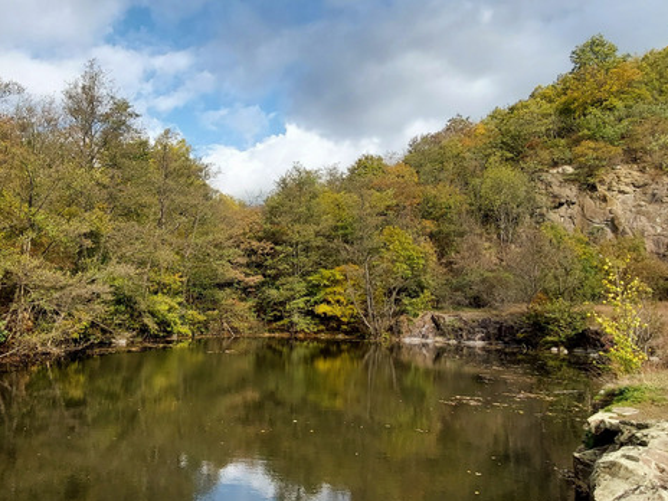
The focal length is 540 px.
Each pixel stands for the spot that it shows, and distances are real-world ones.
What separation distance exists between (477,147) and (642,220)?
1617 centimetres

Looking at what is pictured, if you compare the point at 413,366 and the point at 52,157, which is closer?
the point at 52,157

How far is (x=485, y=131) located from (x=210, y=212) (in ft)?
120

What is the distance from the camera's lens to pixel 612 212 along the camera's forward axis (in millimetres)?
40871

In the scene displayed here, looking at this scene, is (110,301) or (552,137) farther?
(552,137)

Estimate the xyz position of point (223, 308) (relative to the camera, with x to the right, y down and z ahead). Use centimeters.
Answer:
(-737, 376, 3391)

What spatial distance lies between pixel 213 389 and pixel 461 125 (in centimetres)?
5943

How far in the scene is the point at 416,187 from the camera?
46.7 m

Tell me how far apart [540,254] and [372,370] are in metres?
14.4

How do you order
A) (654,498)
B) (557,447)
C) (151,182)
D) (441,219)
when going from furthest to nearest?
(441,219) > (151,182) > (557,447) > (654,498)

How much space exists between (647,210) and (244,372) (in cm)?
3115

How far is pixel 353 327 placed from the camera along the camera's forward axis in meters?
37.7

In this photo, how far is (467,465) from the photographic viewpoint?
1098 cm

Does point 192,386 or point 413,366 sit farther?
point 413,366

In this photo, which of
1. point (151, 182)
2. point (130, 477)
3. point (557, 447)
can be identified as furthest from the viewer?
point (151, 182)

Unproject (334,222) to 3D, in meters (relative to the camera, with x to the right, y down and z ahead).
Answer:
(-0.34, -2.01, 38.75)

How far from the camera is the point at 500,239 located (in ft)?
137

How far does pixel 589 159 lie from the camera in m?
42.7

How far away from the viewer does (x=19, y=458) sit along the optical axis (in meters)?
9.18

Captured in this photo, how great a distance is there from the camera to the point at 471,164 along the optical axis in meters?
47.6

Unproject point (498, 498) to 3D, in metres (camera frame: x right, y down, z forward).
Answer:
(2.56, 4.06, 9.38)

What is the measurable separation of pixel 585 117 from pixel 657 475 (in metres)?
46.7

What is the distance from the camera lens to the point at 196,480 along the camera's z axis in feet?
31.2
